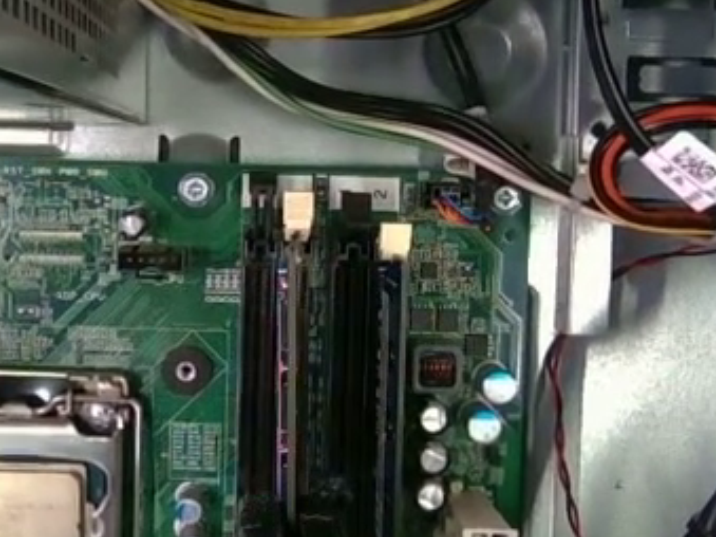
Q1. How far off is the point at 577,442 from whoever took this picture?
A1. 225 mm.

Q2. Now find how far the point at 243,275 is from the point at 577,442.
A2. 96 mm.

Q3. What's the length of the vector from the point at 170,239 to the point at 651,278?
A3. 122 mm.

Q4. Compute the depth of the point at 592,223 in camera coordinates.
A4. 211 mm.

Q5. Where along the depth axis is the point at 404,459, counting from the camera?
A5. 197 mm.

